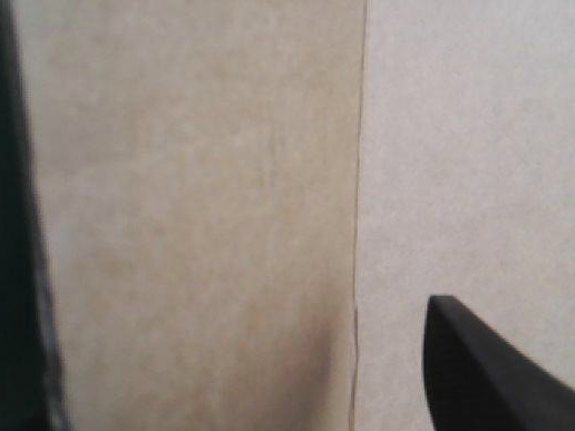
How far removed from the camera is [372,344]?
0.548ft

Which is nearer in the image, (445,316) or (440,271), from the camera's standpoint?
(445,316)

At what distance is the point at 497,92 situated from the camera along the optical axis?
0.167m

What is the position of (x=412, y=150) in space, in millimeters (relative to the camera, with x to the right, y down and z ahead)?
(36, -19, 157)

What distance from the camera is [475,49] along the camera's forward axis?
0.524 ft

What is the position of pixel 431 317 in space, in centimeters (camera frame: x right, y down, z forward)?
(2.9, 2.1, 11.1)

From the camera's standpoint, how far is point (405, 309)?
0.171 meters

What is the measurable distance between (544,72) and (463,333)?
113mm

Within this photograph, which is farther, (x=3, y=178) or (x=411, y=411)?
(x=411, y=411)

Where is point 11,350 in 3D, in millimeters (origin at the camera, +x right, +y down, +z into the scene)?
(-58, 28, 120)

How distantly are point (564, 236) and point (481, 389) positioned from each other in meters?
0.131

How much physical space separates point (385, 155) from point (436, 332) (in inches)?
2.32

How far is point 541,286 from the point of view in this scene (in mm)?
198

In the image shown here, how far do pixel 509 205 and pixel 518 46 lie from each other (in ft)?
0.166

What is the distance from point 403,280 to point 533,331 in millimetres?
73

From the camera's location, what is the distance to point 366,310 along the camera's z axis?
16.2 centimetres

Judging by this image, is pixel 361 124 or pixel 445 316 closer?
pixel 445 316

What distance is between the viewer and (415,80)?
0.497 ft

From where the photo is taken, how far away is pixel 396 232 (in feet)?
0.527

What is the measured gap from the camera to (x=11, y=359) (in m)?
0.120

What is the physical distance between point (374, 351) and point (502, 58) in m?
0.097
